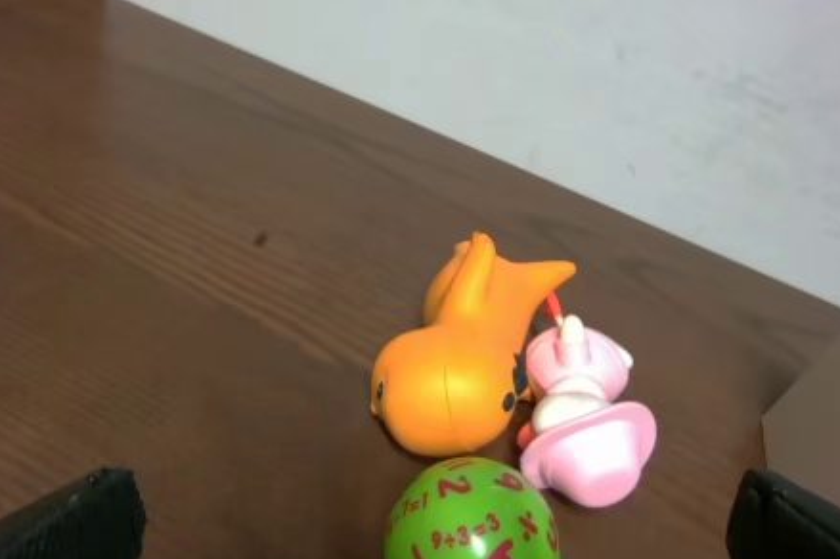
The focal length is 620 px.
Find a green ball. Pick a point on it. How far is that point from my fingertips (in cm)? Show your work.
Where the fingertips would meet: pixel (420, 503), depth ≈ 9.5 cm
Green ball: pixel (473, 558), depth ≈ 21.1 cm
Forward = object depth - fingertip depth = 21.1 - 9.5 = 11.6 cm
Right of the fingertips ≈ 1.7 cm
Down from the fingertips ≈ 6.0 cm
Total distance = sqrt(forward^2 + right^2 + down^2) = sqrt(11.6^2 + 1.7^2 + 6.0^2) = 13.2 cm
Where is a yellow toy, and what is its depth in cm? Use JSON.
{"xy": [444, 395], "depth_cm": 27.4}
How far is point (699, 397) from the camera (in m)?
0.41
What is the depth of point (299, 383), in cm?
32.2
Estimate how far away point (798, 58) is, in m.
0.50
